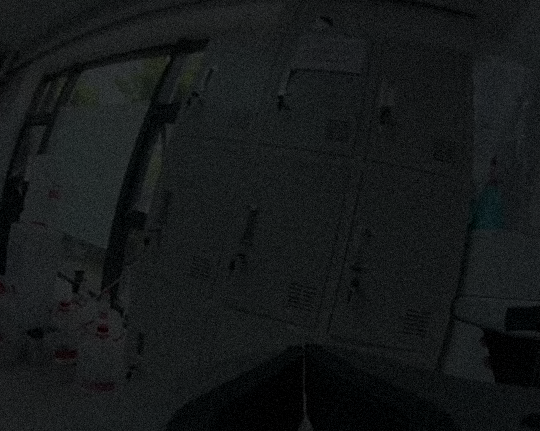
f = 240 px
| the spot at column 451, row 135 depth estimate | 537 mm |
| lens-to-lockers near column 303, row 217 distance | 610 mm |
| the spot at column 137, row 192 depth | 1723 mm |
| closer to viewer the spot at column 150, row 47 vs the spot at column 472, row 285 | The spot at column 472, row 285 |
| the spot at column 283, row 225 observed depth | 621 mm |
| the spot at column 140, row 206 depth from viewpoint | 1723 mm |
